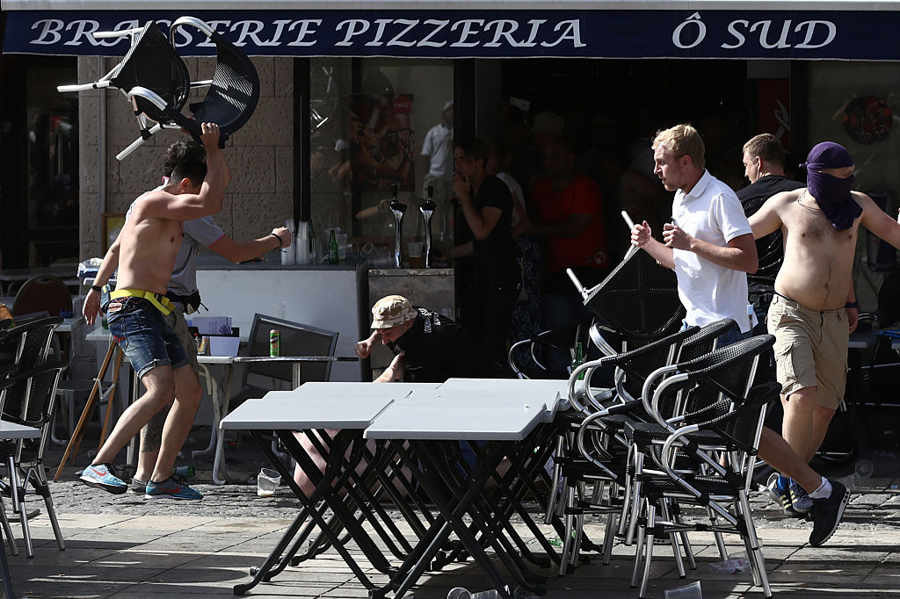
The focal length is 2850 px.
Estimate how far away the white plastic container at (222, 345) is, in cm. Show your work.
Edges: (209, 346), (239, 346)
Real size ≈ 16.9 cm
Size in pixels = 239 − 209 = 30 px
Distance = focal length × real size ÷ size in pixels = 2850 × 16.9 ÷ 30 = 1605.5 cm
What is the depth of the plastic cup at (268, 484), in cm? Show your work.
Edges: (266, 468), (266, 497)
Real size ≈ 15.4 cm
Size in pixels = 497 − 468 = 29 px
Distance = focal length × real size ÷ size in pixels = 2850 × 15.4 ÷ 29 = 1513.4 cm
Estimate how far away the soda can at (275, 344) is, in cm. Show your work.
Edges: (274, 329), (274, 357)
Real size ≈ 16.2 cm
Size in pixels = 357 − 329 = 28 px
Distance = focal length × real size ÷ size in pixels = 2850 × 16.2 ÷ 28 = 1648.9 cm
